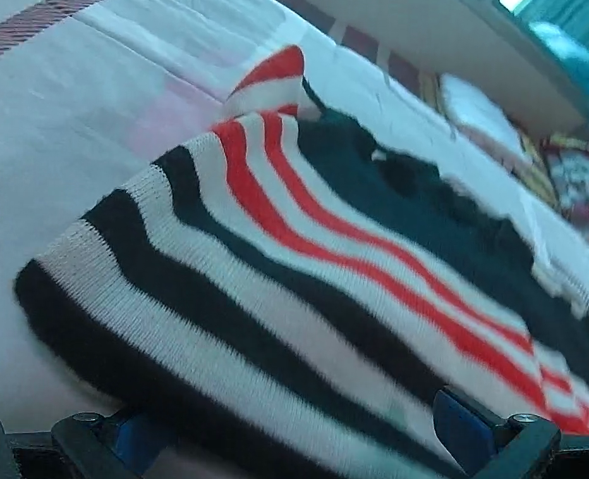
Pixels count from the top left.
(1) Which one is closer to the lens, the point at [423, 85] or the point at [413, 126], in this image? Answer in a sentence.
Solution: It looks like the point at [413, 126] is nearer.
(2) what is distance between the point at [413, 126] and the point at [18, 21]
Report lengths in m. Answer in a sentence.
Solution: I get 0.343 m.
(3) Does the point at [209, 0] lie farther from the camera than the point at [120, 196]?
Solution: Yes.
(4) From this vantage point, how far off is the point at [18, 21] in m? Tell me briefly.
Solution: Roughly 0.206 m.
